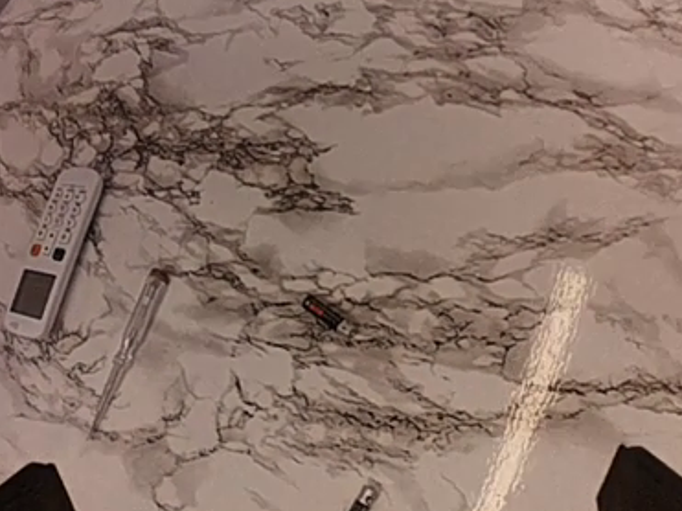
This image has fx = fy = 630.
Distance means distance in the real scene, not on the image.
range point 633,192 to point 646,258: 5 centimeters.
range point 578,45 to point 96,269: 40 centimeters.
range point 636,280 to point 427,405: 14 centimeters.
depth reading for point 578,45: 43 centimeters.
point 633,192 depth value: 37 centimeters.
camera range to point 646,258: 36 centimeters.
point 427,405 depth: 36 centimeters.
